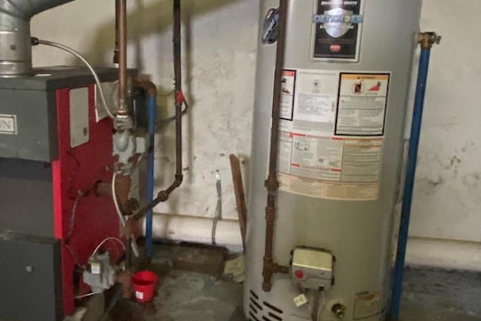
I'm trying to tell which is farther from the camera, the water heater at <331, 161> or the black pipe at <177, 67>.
black pipe

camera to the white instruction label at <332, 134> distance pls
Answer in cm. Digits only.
179.5

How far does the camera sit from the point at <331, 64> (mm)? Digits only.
1774

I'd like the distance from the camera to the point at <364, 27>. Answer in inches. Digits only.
68.5

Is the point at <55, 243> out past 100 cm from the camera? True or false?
true

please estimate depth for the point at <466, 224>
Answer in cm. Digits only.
257.4

